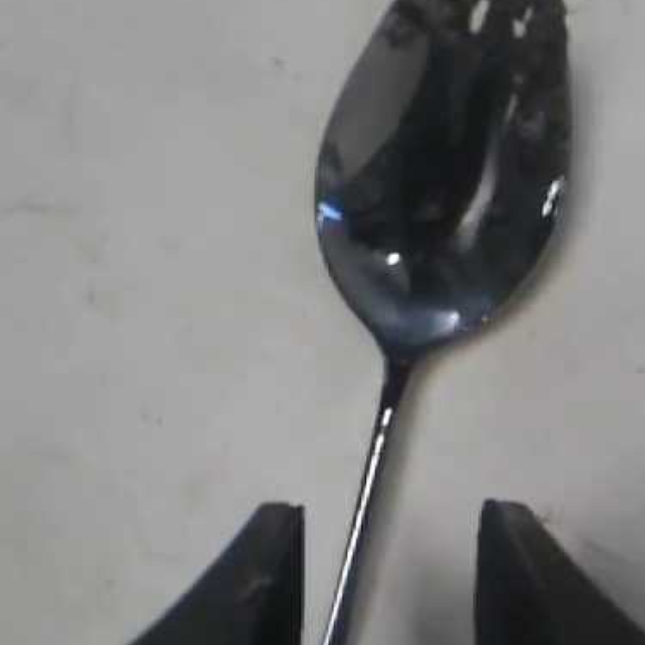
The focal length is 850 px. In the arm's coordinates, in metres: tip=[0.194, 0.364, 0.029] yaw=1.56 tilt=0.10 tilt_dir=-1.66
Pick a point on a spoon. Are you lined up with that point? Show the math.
Spoon: pixel (442, 184)
Going straight down, the gripper lands at: (411, 445)
Gap right in the image ~ 0.003 m
Gap up in the image ~ 0.048 m
Image right, in the arm's axes = (cos(yaw), sin(yaw)) = (cos(1.56), sin(1.56)) = (0.011, 1.000)
Image up, in the arm's axes = (-sin(yaw), cos(yaw)) = (-1.000, 0.011)
Move = gap right * image right + gap up * image up = 0.003 * (0.011, 1.000) + 0.048 * (-1.000, 0.011) = (-0.048, 0.004) m
Goal = tip + move = (0.194, 0.364) + (-0.048, 0.004) = (0.146, 0.368) m
Distance to move = sqrt((-0.048)**2 + 0.004**2) = 0.048 m
Lined up (within 0.02 m)? 0.048 >= 0.02, so no
